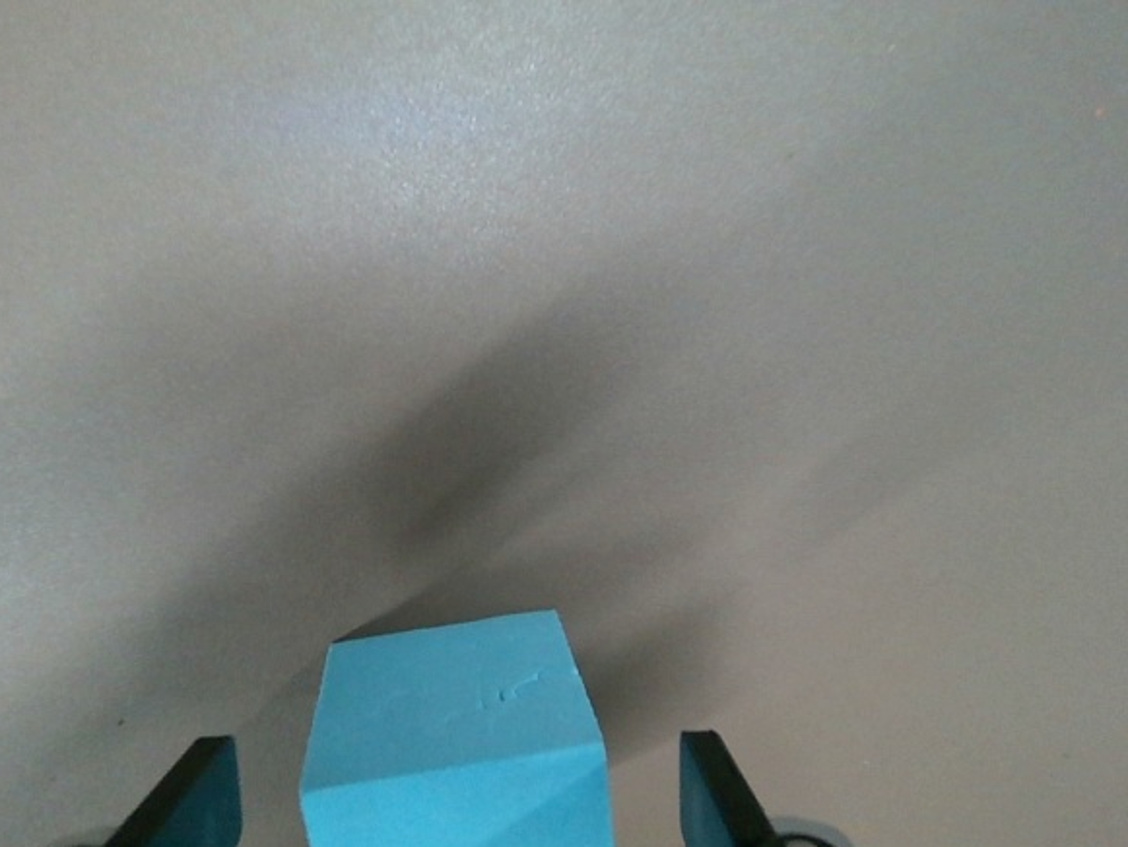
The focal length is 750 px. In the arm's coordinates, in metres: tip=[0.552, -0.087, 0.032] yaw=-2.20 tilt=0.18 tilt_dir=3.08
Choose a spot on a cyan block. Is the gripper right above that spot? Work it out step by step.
Cyan block: at (457, 781)
Spot straight below the gripper: (461, 742)
Error right in the picture ≈ -0.002 m
Error up in the picture ≈ 0.002 m
Picture right, in the arm's axes = (cos(yaw), sin(yaw)) = (cos(-2.20), sin(-2.20)) = (-0.589, -0.808)
Picture up, in the arm's axes = (-sin(yaw), cos(yaw)) = (0.808, -0.589)
Move = error right × picture right + error up × picture up = -0.002 × (-0.589, -0.808) + 0.002 × (0.808, -0.589) = (0.003, 0.000) m
New position = tip + move = (0.552, -0.087) + (0.003, 0.000) = (0.555, -0.087) m
Length of the move = √(0.003² + 0.000²) = 0.003 m
Lined up (within 0.02 m)? 0.003 < 0.02, so yes
